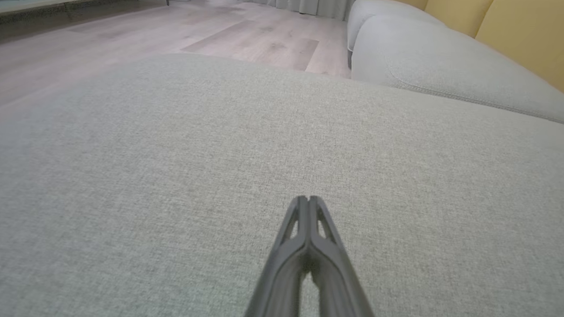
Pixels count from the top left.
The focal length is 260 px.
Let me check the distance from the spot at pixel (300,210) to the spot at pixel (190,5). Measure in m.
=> 3.237 meters.
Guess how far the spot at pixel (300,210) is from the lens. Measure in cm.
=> 9.3 centimeters.
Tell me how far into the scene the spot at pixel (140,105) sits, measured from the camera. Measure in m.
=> 0.271 meters.
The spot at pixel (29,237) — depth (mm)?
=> 149 millimeters.
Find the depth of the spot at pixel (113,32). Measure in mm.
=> 1767 millimeters.
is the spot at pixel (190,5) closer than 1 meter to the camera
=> No.
